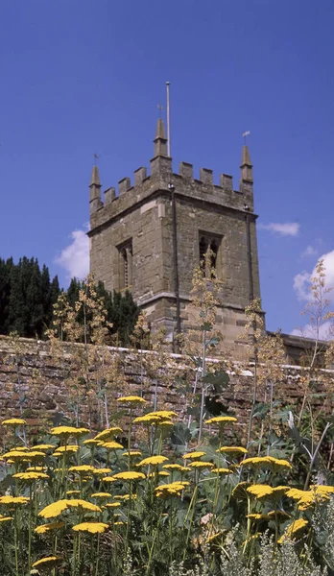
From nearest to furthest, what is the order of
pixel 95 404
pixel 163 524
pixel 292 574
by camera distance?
pixel 292 574, pixel 163 524, pixel 95 404

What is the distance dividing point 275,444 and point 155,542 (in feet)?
8.05

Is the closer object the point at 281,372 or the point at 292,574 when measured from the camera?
the point at 292,574

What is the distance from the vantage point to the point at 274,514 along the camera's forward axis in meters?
4.59

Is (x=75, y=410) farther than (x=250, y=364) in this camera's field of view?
No

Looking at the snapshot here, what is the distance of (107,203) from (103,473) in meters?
24.8

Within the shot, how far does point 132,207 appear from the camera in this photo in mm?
27484

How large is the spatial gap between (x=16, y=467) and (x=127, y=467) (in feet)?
4.46

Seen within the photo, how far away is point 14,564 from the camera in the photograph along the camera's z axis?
3957mm

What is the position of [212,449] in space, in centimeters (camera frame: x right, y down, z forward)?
(32, 112, 562)

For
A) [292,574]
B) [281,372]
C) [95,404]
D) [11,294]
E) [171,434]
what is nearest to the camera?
[292,574]

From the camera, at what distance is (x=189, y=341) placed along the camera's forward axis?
6.93 metres

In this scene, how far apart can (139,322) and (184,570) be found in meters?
3.70

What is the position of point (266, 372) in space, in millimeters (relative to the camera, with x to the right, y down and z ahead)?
(868, 743, 7117)

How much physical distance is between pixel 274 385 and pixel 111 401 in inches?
67.1

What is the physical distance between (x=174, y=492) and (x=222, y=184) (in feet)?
81.1

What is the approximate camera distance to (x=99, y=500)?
4.36 metres

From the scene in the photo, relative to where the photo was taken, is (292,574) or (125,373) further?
(125,373)

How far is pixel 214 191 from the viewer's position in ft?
91.4

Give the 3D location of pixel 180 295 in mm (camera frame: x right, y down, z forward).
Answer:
(434, 224, 25375)

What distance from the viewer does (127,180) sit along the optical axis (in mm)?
27953

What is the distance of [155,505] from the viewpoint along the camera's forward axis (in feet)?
14.2

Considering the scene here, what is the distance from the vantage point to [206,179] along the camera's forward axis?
91.0 feet
